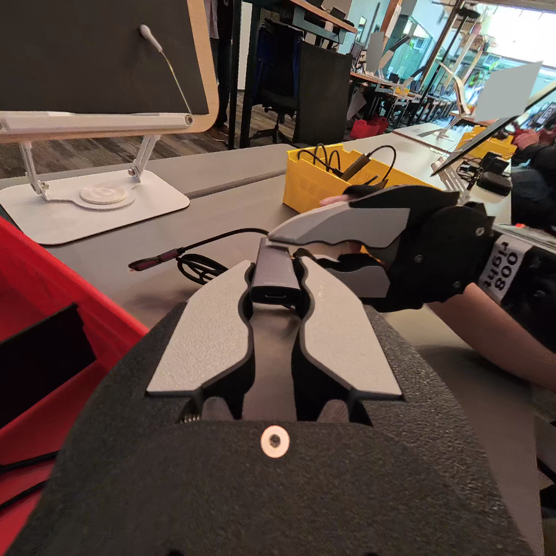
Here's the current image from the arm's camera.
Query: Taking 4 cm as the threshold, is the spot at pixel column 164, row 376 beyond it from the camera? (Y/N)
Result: Y
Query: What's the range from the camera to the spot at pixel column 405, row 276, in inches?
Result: 6.6 in.
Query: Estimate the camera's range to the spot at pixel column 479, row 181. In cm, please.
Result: Depth: 111.3 cm.
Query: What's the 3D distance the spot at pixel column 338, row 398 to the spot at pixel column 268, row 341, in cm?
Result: My estimate is 20.8 cm.
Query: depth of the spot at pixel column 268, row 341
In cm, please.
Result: The camera is 26.7 cm from the spot at pixel column 268, row 341.
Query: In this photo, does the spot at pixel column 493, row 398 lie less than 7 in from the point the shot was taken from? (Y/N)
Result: N
